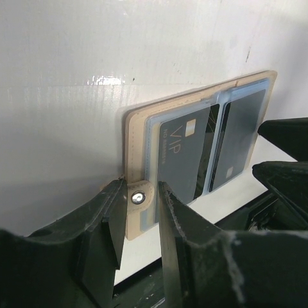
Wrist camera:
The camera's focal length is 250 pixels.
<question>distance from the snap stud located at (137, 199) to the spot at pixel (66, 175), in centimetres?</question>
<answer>5.0 cm.</answer>
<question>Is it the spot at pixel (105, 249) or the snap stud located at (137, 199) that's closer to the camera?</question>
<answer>The spot at pixel (105, 249).</answer>
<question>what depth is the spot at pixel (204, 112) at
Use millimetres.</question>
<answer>167 mm.</answer>
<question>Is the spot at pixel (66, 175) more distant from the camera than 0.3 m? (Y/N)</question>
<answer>N.</answer>
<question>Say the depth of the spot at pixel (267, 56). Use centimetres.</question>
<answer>20.8 cm.</answer>
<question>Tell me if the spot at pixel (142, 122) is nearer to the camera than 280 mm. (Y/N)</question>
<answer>Y.</answer>
